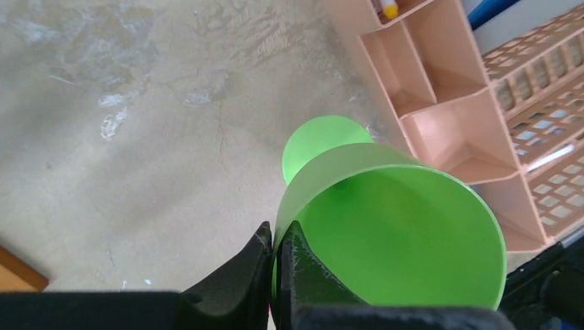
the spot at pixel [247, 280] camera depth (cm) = 9
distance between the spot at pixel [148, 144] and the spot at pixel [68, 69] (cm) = 9
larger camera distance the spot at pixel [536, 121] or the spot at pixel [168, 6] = spot at pixel [536, 121]
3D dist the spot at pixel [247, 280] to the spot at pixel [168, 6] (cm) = 29
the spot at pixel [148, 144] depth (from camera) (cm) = 33
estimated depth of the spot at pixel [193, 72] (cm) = 32
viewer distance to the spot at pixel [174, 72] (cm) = 32
